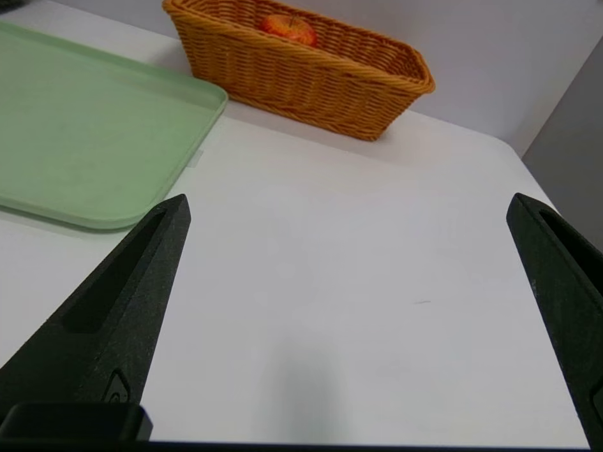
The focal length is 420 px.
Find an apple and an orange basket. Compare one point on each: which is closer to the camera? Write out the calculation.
Apple: at (295, 23), depth ~ 50.4 cm
Orange basket: at (343, 84), depth ~ 43.2 cm
Depths: 43.2 < 50.4
Closer to the camera: orange basket
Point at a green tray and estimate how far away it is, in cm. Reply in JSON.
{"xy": [54, 131], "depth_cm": 33.3}
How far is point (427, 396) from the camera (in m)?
0.23
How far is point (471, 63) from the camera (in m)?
0.59
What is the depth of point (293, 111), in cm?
47.4
